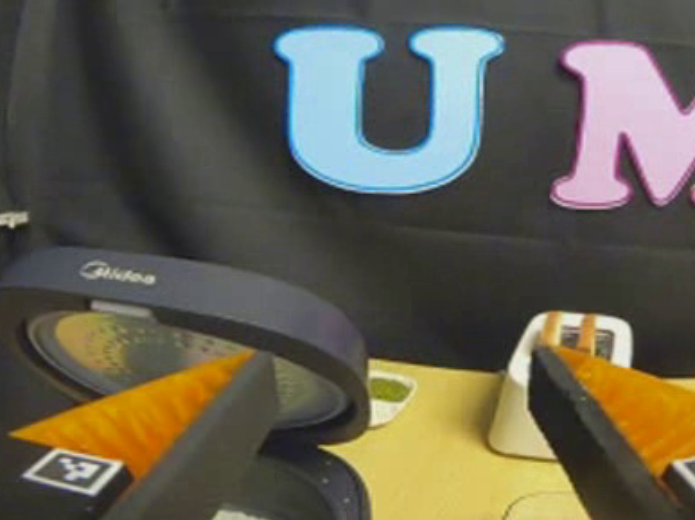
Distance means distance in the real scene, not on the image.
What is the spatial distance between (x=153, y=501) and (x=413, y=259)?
2.564 feet

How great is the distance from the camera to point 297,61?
2.612 feet

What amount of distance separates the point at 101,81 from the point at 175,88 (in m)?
0.158

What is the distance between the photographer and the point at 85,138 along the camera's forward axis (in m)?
0.938

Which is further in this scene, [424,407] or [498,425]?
[424,407]

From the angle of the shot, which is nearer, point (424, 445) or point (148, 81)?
point (424, 445)

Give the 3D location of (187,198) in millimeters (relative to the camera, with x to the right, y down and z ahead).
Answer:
(-263, -106, 911)

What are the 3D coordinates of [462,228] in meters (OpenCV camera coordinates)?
(0.165, -0.049, 0.816)

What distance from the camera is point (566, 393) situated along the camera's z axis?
0.127m

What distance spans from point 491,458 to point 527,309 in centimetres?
30.0

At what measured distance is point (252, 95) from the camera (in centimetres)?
83.8

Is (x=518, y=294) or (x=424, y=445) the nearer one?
(x=424, y=445)

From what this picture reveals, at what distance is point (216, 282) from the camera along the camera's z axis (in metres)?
0.271

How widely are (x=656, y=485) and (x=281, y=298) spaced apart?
0.217 metres

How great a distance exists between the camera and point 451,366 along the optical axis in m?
0.896

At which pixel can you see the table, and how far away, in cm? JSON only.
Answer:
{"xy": [431, 519], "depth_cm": 51.7}

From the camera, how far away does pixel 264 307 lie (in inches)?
10.65

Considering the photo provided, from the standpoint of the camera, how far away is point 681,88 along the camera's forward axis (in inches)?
25.40
